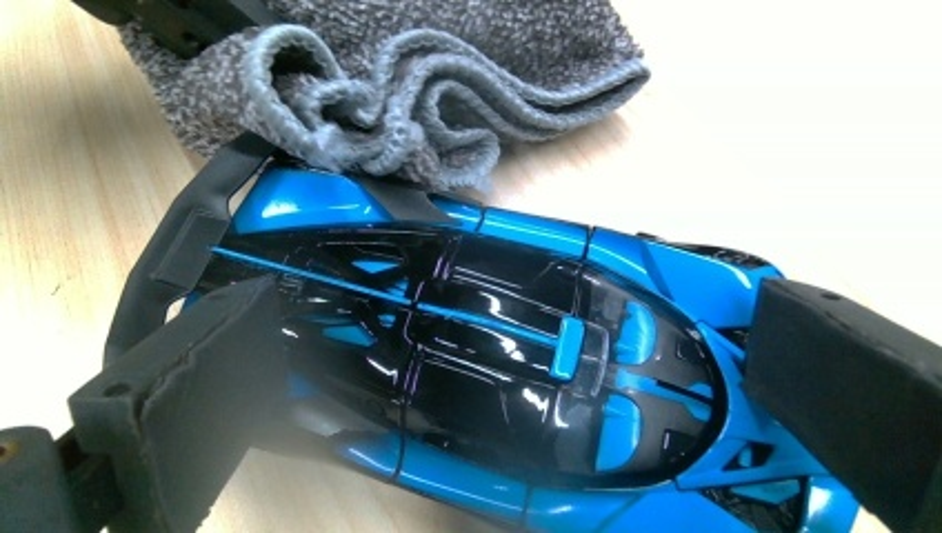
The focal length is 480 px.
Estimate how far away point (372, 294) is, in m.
0.10
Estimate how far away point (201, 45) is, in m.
0.11
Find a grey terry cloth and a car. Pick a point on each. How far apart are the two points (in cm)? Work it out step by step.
Grey terry cloth: at (389, 87), depth ~ 11.1 cm
Car: at (518, 356), depth ~ 8.8 cm
Difference across the image ~ 6.4 cm
Depth difference = 11.1 - 8.8 = 2.3 cm
Total distance = sqrt(difference across the image**2 + depth difference**2) = sqrt(6.4**2 + 2.3**2) = 6.8 cm
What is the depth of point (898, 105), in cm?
14.5
